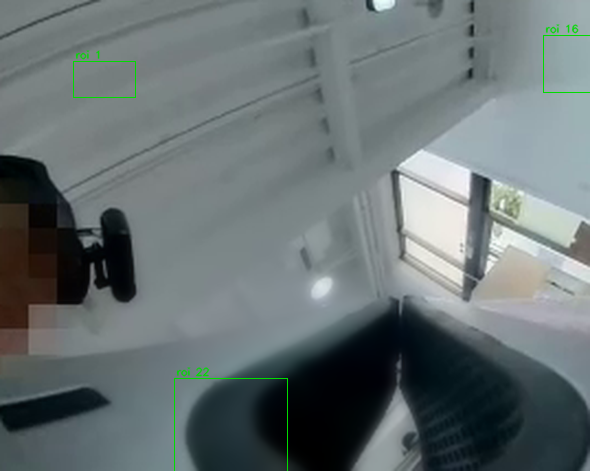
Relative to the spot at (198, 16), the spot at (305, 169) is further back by 0.9 m.
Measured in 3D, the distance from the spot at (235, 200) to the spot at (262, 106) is 0.6 m.
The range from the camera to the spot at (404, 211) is 6.7 m.
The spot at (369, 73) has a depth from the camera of 2.3 m.
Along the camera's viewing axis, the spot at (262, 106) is 2.0 m out.
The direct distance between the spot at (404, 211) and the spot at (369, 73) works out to 4.8 m.
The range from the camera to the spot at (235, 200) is 2.2 m.
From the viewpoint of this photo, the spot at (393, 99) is 2.5 m away.
